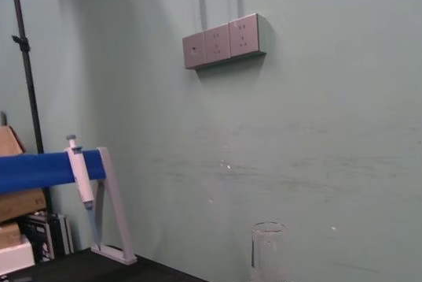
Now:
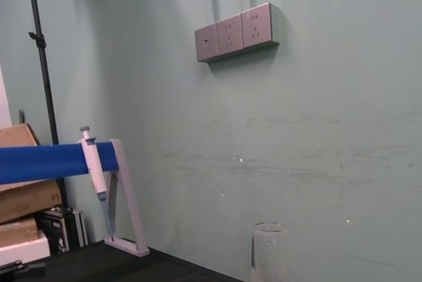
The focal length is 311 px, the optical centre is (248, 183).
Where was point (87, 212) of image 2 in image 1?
[72, 216]
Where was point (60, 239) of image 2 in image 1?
[44, 243]
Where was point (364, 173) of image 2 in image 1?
[348, 182]
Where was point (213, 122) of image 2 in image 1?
[201, 129]
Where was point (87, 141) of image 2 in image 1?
[74, 150]
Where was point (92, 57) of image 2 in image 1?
[78, 60]
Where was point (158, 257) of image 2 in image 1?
[145, 264]
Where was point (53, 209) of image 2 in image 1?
[36, 213]
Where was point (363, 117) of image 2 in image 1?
[348, 128]
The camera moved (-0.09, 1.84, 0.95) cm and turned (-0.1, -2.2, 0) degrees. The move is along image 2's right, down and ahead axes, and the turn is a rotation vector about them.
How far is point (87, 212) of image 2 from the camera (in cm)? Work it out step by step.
In image 1: (72, 216)
Lens distortion: small
With the camera's turn undone = (72, 216) rotated by (0.1, 2.2, 0) degrees = (87, 215)
Parallax in y = 215 - 212 = 3 px, too small to triangulate
Estimated depth ~ 167.3 cm
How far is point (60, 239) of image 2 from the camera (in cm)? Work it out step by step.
In image 1: (44, 243)
Lens distortion: small
With the camera's turn undone = (44, 243) rotated by (0.1, 2.2, 0) degrees = (61, 241)
Parallax in y = 241 - 239 = 2 px, too small to triangulate
Estimated depth ~ 159.8 cm
